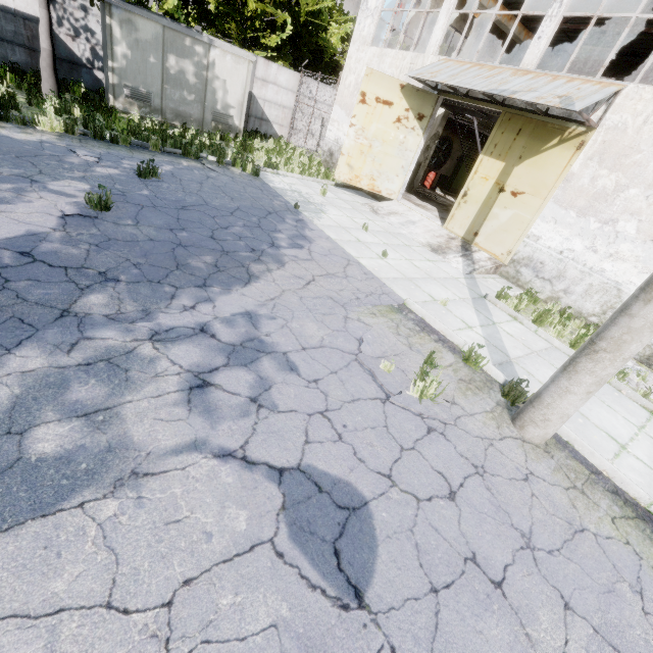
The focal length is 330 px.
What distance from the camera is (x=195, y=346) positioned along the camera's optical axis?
3.93 m

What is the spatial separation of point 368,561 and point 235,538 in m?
1.07

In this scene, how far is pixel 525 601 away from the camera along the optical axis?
107 inches

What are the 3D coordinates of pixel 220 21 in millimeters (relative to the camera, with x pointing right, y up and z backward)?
(-5503, 15872, -17016)

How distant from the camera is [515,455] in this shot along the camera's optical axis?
410 centimetres

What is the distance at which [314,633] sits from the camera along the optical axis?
84.6 inches

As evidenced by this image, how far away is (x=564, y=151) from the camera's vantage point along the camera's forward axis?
909 centimetres

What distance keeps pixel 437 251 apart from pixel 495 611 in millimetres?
9705

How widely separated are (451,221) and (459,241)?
94 cm

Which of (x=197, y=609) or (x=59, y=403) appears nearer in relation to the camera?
(x=197, y=609)

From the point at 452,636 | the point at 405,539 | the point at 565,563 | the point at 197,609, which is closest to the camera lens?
the point at 197,609

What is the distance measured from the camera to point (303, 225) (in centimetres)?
881

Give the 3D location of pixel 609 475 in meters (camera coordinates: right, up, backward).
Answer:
(3.72, -1.97, -4.29)

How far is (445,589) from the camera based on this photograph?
8.55 ft

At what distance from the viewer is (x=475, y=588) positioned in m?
2.68

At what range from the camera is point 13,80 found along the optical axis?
11.5 m

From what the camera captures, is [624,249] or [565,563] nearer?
[565,563]

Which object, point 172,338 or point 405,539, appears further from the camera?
point 172,338

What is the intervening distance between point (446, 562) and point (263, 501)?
164 cm

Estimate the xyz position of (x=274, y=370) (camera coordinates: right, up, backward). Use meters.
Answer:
(-0.63, -0.54, -4.01)

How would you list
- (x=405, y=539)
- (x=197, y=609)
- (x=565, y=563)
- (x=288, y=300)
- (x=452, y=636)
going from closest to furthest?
1. (x=197, y=609)
2. (x=452, y=636)
3. (x=405, y=539)
4. (x=565, y=563)
5. (x=288, y=300)

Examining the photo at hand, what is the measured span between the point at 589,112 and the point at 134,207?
11.4m

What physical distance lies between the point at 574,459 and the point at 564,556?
1.66 meters
